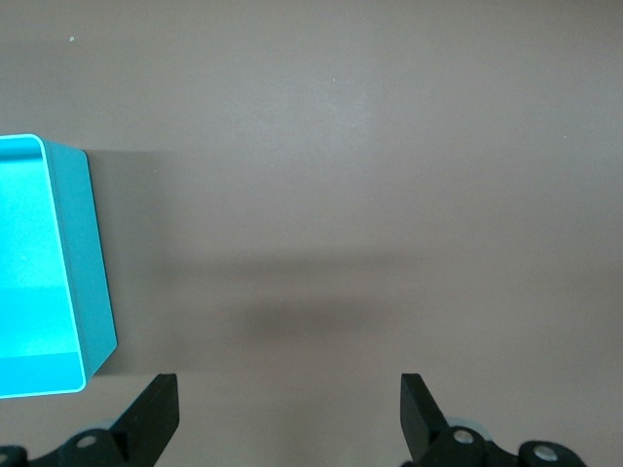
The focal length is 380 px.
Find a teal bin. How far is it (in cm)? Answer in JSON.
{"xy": [56, 328], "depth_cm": 57.6}
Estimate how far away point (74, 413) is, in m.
0.600
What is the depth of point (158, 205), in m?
0.547
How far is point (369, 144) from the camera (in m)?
0.539
